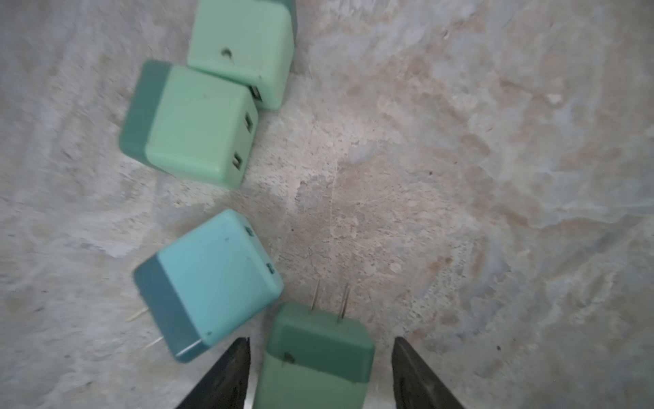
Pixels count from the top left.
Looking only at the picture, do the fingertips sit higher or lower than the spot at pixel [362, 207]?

lower

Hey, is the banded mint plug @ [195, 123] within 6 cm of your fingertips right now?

no

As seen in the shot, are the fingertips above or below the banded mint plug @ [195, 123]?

below

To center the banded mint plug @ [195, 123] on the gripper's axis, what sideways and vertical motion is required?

5.2 cm left; 7.8 cm up

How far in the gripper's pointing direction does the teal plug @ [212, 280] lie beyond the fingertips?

around 0.6 cm

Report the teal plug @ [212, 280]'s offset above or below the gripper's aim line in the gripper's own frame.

2.8 cm up

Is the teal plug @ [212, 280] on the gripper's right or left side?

left

